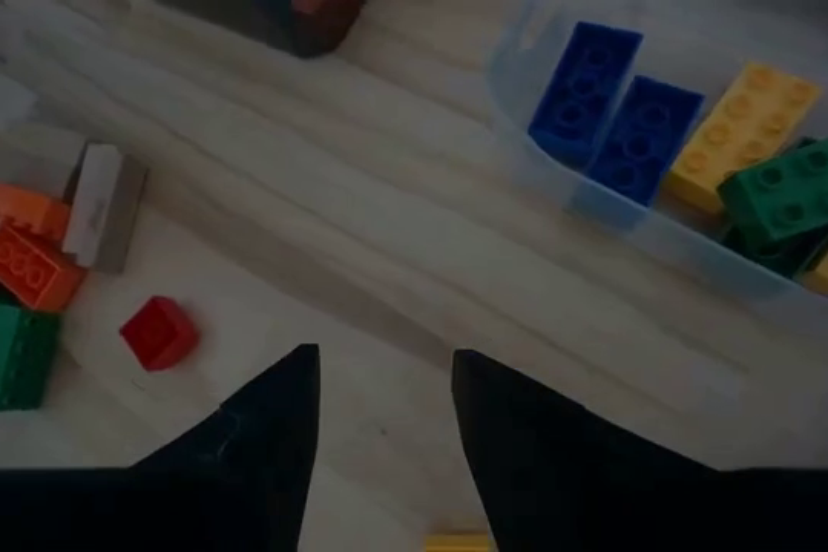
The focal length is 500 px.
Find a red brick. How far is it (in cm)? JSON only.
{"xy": [158, 331], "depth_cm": 28.5}
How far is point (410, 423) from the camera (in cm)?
26.3
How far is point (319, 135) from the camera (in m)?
0.31
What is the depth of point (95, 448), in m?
0.31
